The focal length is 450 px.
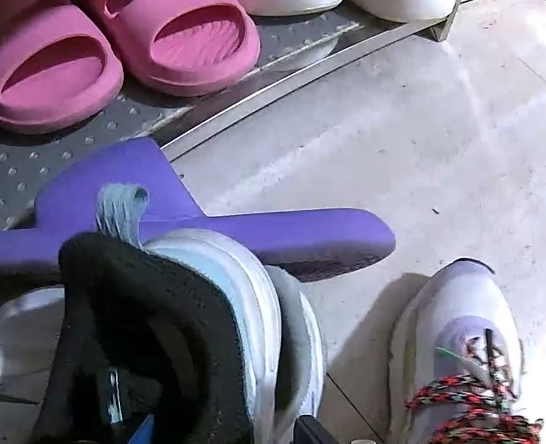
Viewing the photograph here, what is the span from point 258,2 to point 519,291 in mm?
350

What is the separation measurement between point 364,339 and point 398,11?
0.967 feet

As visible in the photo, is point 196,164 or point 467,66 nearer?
point 196,164

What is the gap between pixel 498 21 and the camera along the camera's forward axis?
0.613m

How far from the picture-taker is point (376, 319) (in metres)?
0.361

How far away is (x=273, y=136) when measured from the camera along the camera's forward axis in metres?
0.428

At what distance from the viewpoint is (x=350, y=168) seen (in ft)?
1.438

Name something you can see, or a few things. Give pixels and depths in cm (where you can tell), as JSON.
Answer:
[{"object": "pale floor", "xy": [500, 145], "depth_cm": 47.2}, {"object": "heel wall", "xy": [201, 328]}]

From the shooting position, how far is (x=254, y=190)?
1.295ft

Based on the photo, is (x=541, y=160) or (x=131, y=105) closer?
(x=131, y=105)

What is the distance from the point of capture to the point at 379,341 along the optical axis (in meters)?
0.351

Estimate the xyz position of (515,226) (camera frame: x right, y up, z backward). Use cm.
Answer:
(25.0, 0.6, -41.8)

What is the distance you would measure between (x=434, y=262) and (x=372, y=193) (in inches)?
3.45

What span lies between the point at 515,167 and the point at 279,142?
0.886 feet

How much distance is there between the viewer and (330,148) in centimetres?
44.9

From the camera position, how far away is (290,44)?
36.9cm

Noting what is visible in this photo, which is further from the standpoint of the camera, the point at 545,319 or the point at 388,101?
the point at 388,101

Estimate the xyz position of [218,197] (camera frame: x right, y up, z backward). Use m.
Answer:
(-0.047, 0.022, -0.394)
